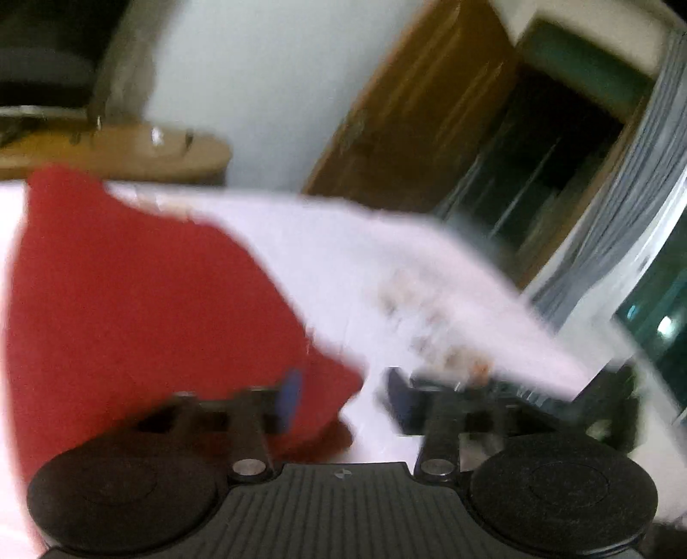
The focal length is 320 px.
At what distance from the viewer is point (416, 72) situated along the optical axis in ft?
3.744

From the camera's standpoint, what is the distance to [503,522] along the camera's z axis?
0.042 meters

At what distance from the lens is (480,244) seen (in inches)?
125.53

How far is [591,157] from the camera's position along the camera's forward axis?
7.732 ft

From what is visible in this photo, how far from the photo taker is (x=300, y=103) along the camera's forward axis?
1120 millimetres

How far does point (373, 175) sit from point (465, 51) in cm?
82.2

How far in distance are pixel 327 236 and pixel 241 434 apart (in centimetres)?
45.8

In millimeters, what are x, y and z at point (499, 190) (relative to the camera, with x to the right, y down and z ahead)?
(1655, -1126, 3022)

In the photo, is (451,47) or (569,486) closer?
(569,486)

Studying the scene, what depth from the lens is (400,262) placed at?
2.005 ft

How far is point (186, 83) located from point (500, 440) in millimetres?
1155

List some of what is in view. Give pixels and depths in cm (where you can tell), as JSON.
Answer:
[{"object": "wooden stand", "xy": [129, 155], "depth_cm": 56.7}, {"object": "red cloth", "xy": [141, 310]}, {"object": "white sheet", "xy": [343, 267], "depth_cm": 45.7}, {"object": "wooden door", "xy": [424, 108], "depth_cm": 133.3}]

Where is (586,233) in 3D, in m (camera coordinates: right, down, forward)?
(1.203, -0.309, 1.245)

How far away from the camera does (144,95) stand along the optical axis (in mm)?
708

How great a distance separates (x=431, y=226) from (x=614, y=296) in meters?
1.058

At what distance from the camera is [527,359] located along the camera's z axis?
0.593 meters

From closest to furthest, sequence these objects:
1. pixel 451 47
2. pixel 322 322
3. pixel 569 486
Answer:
1. pixel 569 486
2. pixel 322 322
3. pixel 451 47

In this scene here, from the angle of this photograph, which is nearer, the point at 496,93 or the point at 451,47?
the point at 451,47
